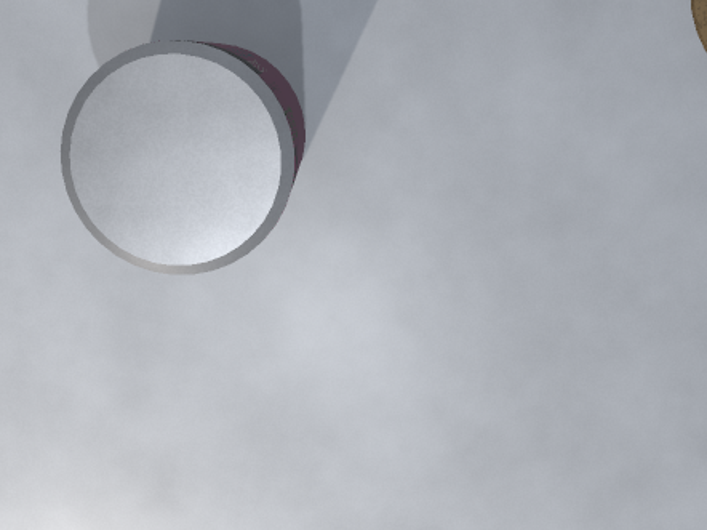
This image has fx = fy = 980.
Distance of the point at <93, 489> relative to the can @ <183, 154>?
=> Around 20.7 centimeters.
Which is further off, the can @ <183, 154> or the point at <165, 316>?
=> The point at <165, 316> is the more distant one.
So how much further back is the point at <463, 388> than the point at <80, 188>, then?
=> Roughly 13.2 centimeters.
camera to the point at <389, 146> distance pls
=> The depth is 41.4 centimeters.
